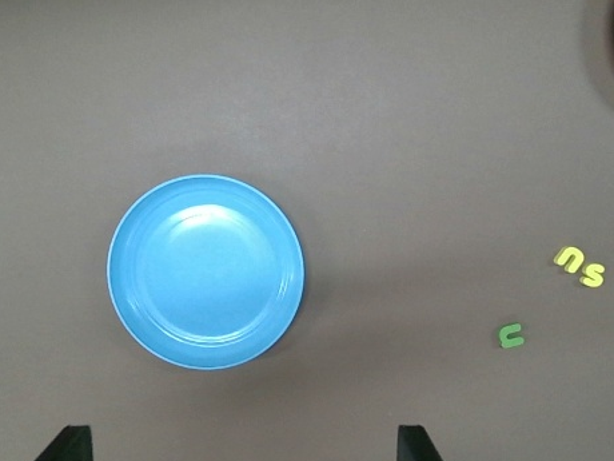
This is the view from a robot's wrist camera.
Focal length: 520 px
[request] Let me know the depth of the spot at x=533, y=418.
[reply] 56.3 cm
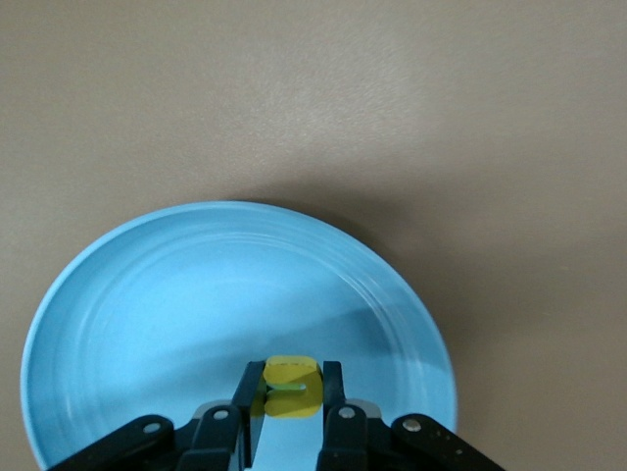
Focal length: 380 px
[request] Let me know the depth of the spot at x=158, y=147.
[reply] 17.4 cm
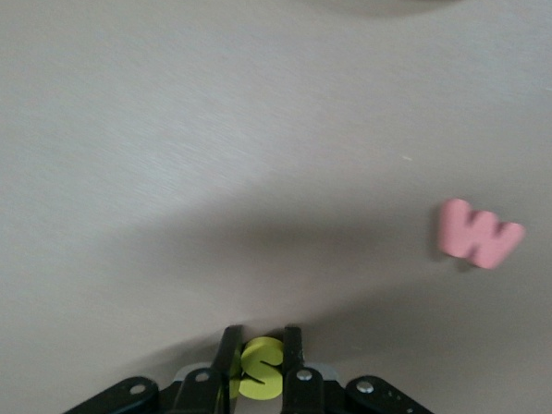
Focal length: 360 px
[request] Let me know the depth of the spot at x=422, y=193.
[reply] 16.0 cm
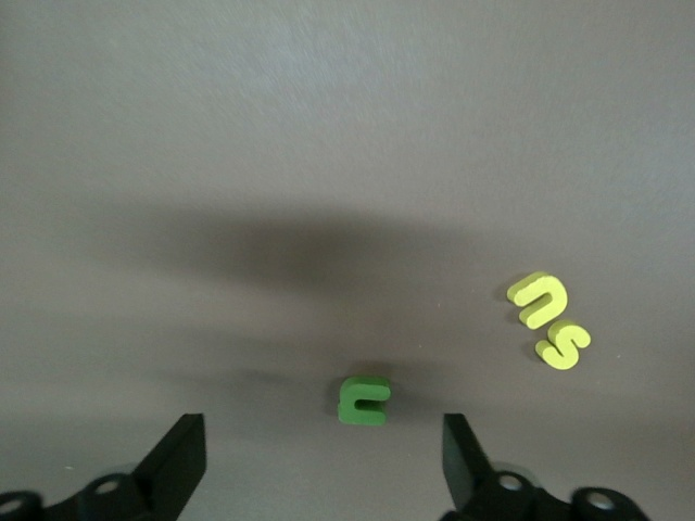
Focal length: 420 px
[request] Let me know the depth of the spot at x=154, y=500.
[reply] 11.3 cm
